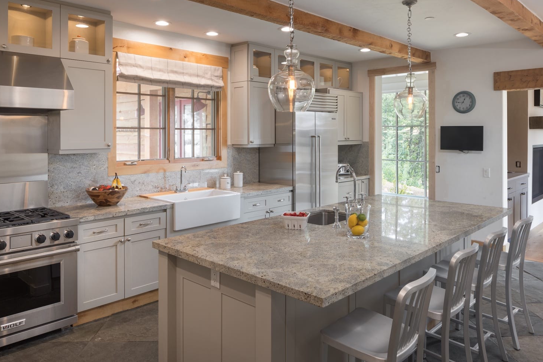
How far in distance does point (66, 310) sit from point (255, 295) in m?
2.06

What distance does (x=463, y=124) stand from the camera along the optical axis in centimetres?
561

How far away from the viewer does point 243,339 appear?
2.16 meters

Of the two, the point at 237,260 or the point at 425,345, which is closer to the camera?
the point at 237,260

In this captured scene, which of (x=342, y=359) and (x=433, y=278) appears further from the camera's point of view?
(x=342, y=359)

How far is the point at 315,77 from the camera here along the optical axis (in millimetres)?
5990

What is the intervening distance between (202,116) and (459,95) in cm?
327

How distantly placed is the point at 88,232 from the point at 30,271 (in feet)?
1.64

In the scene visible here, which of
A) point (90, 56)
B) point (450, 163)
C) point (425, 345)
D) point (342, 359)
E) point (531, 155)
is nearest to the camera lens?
point (342, 359)

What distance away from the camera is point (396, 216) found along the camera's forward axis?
3491mm

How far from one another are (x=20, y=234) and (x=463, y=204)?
370 cm

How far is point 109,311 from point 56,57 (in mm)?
2166

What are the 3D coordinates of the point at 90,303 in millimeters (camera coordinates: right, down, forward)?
(-1485, 1005, 3562)

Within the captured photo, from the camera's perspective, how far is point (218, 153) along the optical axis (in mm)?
5254

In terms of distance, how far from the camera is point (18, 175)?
3.61m

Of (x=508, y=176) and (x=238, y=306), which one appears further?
(x=508, y=176)

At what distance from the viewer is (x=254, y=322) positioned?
2.09 metres

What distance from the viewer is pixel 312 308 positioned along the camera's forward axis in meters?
2.24

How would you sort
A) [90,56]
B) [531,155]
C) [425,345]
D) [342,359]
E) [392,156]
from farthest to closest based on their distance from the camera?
1. [392,156]
2. [531,155]
3. [90,56]
4. [425,345]
5. [342,359]

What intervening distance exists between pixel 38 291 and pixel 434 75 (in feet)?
16.9

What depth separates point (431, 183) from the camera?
5902 millimetres

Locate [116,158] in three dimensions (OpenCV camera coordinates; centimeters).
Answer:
(-153, -22, 432)

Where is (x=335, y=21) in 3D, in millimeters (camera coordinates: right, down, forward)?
(618, -1534, 4190)
